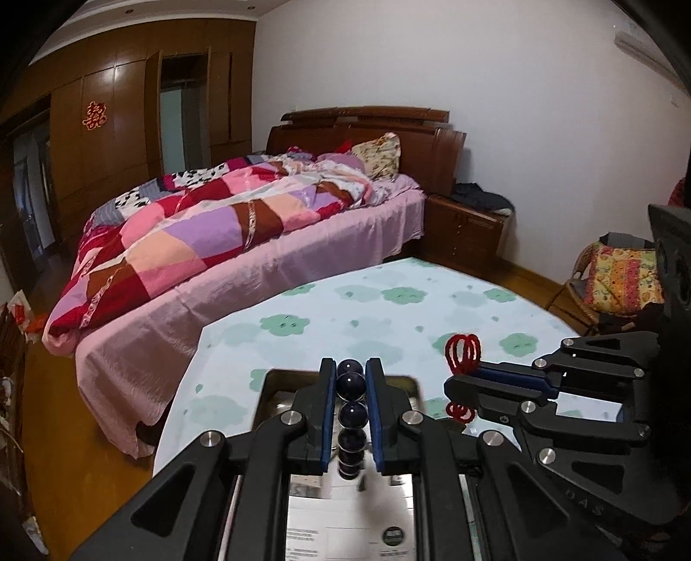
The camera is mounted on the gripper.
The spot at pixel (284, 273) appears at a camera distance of 35.5 inches.
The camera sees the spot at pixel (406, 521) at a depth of 6.1 inches.
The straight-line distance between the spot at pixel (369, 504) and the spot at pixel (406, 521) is 1.4 inches.
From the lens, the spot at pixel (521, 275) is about 64.4 inches away.
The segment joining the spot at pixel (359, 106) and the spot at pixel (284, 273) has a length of 67.2 inches.
